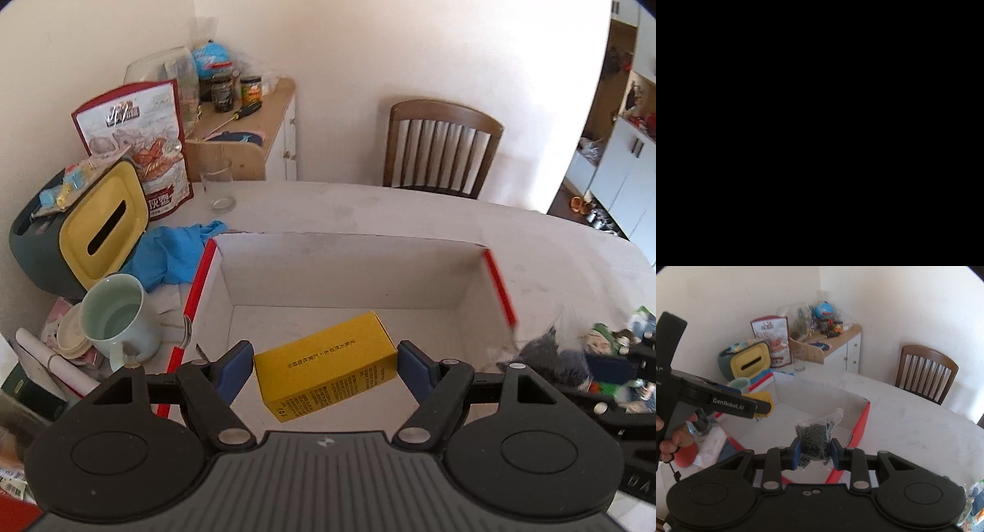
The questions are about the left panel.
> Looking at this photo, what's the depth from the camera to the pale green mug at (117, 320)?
30.1 centimeters
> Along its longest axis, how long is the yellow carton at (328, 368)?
6.1 centimeters
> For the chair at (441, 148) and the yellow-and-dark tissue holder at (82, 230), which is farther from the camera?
the chair
